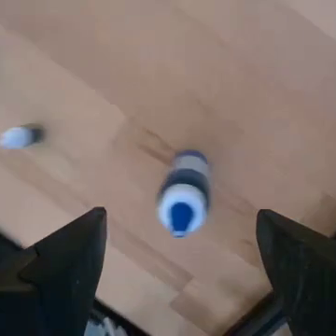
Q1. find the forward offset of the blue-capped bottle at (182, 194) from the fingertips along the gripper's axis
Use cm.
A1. about 6.7 centimetres

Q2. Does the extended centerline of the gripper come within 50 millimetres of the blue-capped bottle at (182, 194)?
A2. yes

